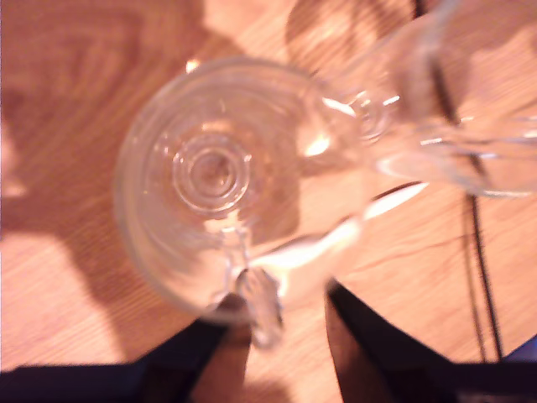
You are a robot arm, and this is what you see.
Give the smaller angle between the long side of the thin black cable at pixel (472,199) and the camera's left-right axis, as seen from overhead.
82°
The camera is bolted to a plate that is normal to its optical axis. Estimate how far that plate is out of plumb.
74°
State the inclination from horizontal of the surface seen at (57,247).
0°
